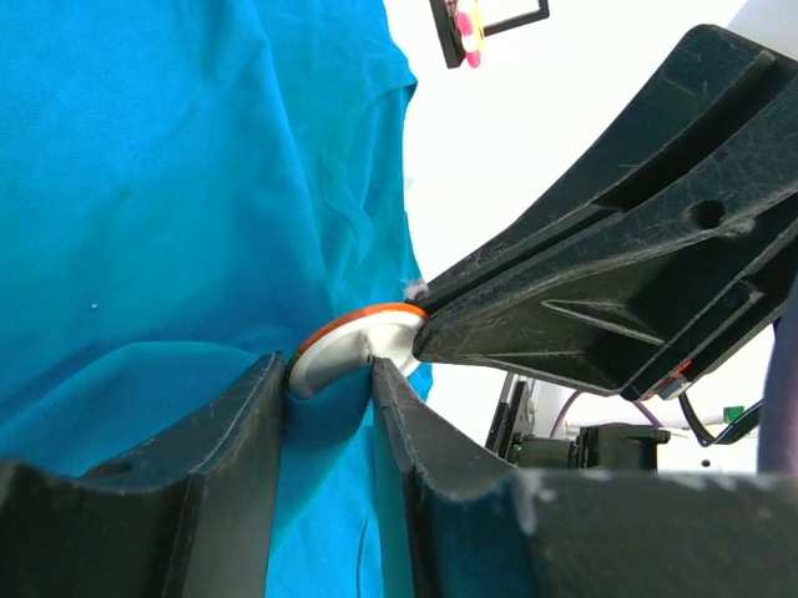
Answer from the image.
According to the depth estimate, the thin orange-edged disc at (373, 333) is fourteen centimetres from the camera.
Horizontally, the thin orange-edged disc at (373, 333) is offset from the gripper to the right.
